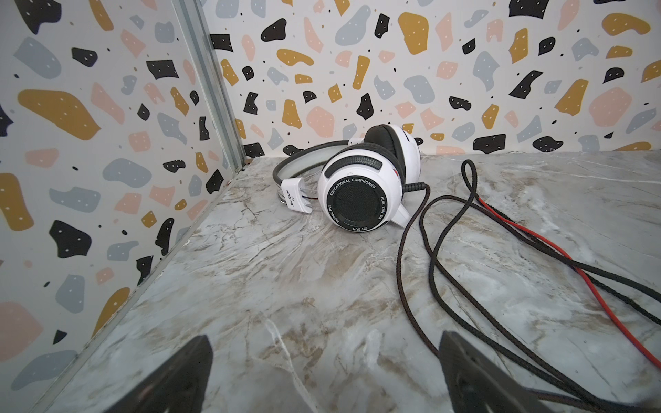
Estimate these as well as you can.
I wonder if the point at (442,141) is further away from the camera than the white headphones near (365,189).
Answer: Yes.
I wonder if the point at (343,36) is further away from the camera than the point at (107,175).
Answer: Yes.
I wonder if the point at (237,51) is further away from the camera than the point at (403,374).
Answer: Yes.
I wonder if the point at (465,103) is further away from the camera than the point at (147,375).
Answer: Yes.
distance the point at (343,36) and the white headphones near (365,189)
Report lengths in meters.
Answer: 0.299 m.
